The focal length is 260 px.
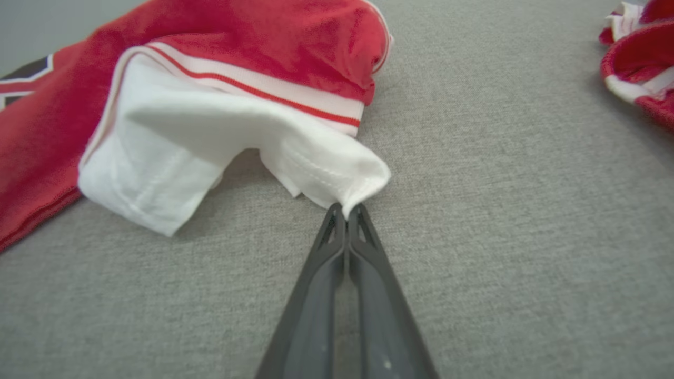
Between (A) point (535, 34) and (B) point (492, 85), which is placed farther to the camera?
(A) point (535, 34)

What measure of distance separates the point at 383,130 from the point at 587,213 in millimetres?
91

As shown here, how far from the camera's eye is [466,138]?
125mm

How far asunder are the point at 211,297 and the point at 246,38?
0.106 m

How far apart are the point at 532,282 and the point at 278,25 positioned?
135 millimetres

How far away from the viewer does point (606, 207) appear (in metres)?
0.099

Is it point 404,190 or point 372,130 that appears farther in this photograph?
point 372,130

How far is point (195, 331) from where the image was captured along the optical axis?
0.087m

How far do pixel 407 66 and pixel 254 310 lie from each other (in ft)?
0.529

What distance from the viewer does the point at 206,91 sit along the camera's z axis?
0.271 feet

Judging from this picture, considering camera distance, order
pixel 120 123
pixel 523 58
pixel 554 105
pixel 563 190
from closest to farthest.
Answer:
pixel 120 123, pixel 563 190, pixel 554 105, pixel 523 58

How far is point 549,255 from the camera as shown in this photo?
0.091 metres

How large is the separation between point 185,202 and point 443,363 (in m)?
0.103

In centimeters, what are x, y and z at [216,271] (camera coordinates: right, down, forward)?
(-4.5, 3.1, 9.7)

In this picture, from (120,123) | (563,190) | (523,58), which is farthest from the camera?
(523,58)

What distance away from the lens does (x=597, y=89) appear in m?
0.140

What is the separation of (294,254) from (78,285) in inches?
3.45

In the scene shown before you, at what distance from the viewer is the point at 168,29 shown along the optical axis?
112 millimetres

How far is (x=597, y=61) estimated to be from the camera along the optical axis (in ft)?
0.515

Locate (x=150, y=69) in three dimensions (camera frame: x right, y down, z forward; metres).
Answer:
(-0.069, -0.045, 0.094)

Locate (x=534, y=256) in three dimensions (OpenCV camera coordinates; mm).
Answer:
(71, 24, 92)

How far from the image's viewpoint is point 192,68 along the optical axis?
11.0cm

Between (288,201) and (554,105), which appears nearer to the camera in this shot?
(288,201)
